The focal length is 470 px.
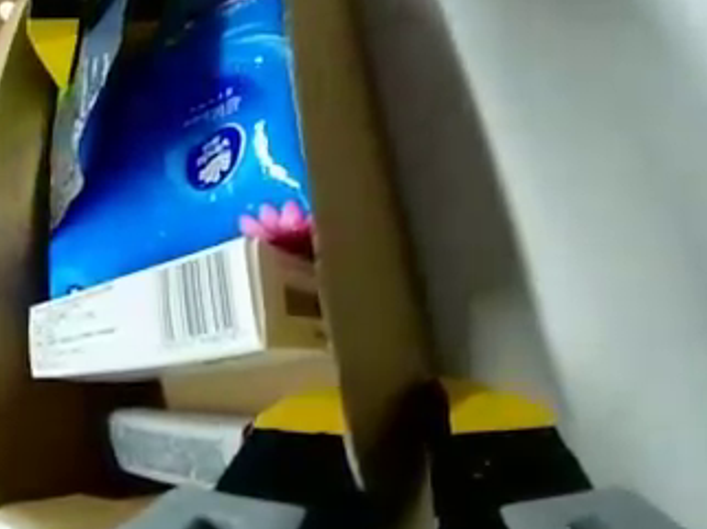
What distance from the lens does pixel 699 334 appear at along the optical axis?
0.390ft

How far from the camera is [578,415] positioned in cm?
13.3

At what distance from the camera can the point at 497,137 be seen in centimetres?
15.6

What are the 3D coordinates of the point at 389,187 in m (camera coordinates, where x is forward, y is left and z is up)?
(0.159, -0.013, 0.027)

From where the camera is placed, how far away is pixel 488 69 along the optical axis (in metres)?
0.161

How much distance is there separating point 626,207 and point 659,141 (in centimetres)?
2.8

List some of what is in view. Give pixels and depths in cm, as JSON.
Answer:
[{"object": "open brown cardboard shoe box", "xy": [356, 224], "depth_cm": 11.8}, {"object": "white table", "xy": [690, 220], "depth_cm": 12.4}, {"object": "blue plastic-wrapped soft tissue pack", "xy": [192, 143], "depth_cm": 14.3}, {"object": "printed barcode", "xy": [167, 310], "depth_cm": 12.2}]

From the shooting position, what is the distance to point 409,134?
0.170m

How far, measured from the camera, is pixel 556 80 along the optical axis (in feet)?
0.489

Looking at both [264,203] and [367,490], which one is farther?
[264,203]

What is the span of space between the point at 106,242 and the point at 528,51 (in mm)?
175

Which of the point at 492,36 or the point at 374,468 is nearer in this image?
the point at 374,468

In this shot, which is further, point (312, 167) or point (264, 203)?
point (264, 203)

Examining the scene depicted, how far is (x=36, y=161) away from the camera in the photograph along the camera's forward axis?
18.2 centimetres

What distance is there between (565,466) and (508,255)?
3.46 inches

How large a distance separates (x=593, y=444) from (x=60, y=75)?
0.799 ft

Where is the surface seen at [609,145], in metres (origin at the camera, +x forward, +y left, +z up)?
(0.139, -0.089, 0.038)

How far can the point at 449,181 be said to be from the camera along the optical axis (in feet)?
0.530
